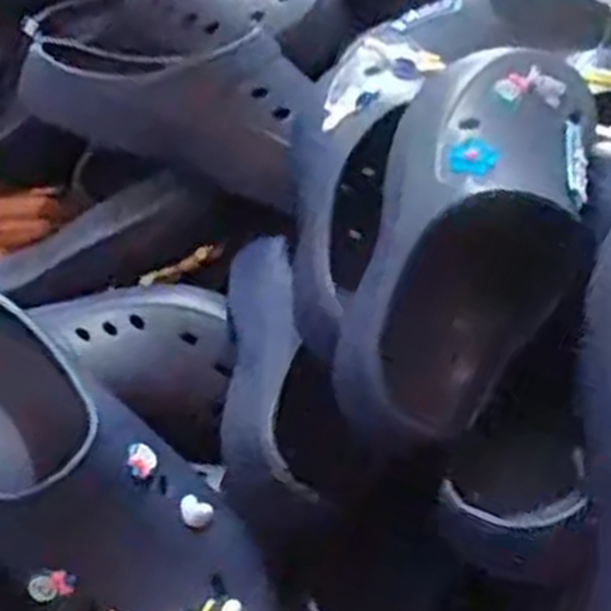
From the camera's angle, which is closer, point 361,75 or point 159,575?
point 159,575

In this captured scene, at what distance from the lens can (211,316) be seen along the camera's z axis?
72.8 cm

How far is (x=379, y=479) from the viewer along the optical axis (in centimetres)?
63.1

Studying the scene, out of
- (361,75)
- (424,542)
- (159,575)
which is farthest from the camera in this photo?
(361,75)

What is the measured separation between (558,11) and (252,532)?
564mm

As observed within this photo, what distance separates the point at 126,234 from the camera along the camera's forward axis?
75.2 centimetres

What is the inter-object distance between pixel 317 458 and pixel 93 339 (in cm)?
17.6

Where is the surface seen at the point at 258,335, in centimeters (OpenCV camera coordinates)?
(-2.9, 1.9, 65.9)

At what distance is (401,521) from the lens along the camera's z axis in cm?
62.1

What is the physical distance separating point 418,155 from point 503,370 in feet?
0.426

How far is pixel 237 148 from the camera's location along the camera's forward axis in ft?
2.468

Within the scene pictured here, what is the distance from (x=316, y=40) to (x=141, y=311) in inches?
11.39

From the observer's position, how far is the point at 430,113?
60.6 centimetres

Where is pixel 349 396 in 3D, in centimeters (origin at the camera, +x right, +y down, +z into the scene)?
(2.4, 5.0, 56.5)

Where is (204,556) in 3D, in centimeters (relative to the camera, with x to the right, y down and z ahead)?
(-5.5, 13.7, 56.3)

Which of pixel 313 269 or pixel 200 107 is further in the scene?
pixel 200 107

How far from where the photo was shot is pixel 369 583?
2.031 feet

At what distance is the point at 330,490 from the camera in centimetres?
63.7

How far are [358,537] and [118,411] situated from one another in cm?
16.9

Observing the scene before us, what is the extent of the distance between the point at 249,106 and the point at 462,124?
0.698 feet

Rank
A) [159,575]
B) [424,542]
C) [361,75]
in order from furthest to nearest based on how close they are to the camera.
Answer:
[361,75]
[424,542]
[159,575]

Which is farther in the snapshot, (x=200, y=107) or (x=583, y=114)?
(x=200, y=107)

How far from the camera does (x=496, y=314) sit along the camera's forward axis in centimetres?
56.7
